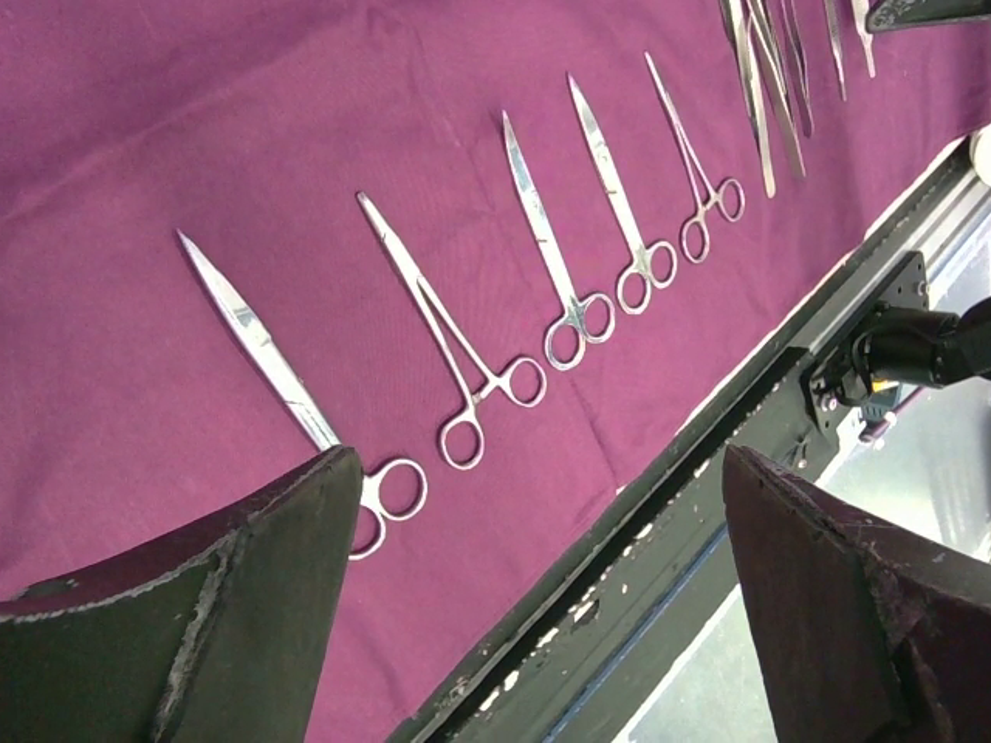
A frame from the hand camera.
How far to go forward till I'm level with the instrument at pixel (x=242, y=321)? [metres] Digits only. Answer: 0.100
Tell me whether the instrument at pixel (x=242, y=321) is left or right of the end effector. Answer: left
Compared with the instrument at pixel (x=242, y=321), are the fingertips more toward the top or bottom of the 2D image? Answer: bottom
